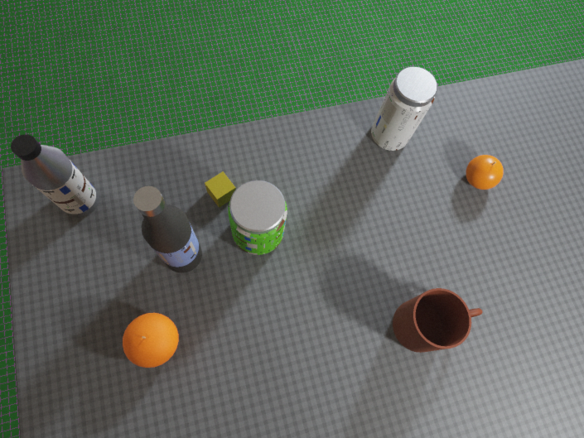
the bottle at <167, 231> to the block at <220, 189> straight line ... 18.2 cm
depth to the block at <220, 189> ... 69.6 cm
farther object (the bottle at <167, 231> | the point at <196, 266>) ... the point at <196, 266>
